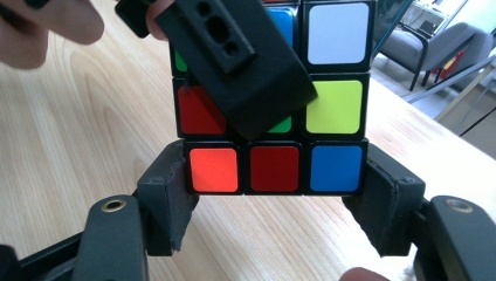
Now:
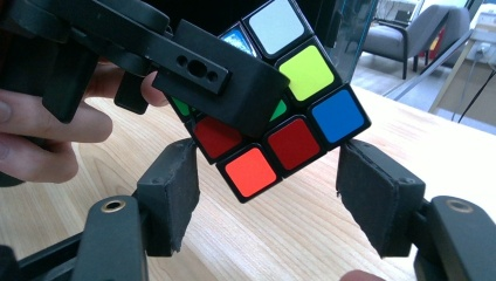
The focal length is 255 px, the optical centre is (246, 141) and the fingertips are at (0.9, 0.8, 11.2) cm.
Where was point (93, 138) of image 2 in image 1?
[78, 36]
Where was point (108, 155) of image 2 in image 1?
[102, 74]
